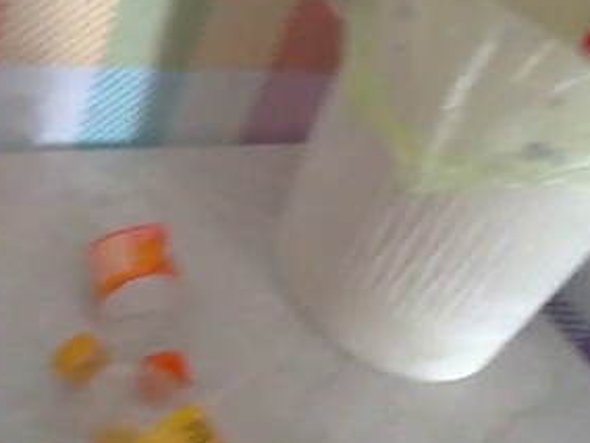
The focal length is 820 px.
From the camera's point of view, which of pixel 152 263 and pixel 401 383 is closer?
pixel 152 263

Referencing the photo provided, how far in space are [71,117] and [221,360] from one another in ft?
0.815

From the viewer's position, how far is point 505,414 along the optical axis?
0.661 meters

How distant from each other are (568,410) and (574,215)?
0.756 feet

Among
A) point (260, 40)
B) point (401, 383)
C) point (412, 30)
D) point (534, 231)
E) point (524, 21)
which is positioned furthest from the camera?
point (260, 40)

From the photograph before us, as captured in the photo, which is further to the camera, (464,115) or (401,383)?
(401,383)

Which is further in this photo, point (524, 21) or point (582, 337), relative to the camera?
point (582, 337)

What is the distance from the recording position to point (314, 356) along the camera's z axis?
62.5 centimetres

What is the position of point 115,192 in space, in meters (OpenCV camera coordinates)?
(-0.148, -0.025, 0.674)

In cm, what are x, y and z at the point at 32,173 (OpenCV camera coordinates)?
(-20.9, -3.8, 64.8)

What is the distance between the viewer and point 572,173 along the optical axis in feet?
1.657

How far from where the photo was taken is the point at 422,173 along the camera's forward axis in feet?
1.614

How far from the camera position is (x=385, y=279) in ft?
1.931

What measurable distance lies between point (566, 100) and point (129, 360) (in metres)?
0.323

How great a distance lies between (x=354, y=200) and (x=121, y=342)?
0.187m

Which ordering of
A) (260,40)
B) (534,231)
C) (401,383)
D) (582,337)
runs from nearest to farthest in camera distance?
(534,231) → (401,383) → (260,40) → (582,337)

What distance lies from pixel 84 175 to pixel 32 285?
13.7 centimetres

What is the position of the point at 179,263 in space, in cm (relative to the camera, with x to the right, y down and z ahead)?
(-9.0, 3.2, 64.2)

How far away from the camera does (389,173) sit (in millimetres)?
545

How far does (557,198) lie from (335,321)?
0.198m

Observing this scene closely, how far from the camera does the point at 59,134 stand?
2.241 ft

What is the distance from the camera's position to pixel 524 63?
1.498ft

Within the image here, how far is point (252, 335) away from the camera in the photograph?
2.017ft
